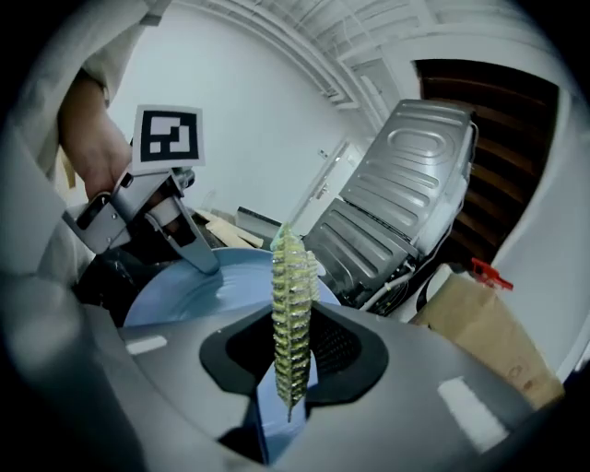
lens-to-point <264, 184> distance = 2.0m
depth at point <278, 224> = 2.4m
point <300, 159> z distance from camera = 2.0m
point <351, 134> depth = 2.1m
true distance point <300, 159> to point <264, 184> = 0.7m
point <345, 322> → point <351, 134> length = 2.8m
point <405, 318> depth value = 0.8m
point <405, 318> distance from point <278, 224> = 2.1m
